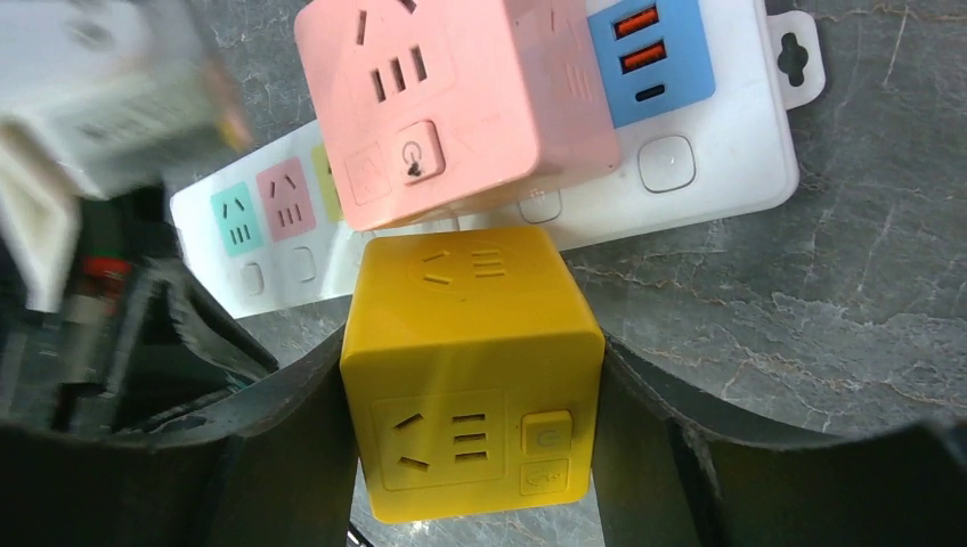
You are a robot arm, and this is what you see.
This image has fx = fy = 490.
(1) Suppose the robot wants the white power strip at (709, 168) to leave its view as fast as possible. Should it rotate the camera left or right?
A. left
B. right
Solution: A
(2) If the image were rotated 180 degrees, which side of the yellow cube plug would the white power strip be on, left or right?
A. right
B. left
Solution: B
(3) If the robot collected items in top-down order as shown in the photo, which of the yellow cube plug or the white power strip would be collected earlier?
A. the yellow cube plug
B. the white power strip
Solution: B
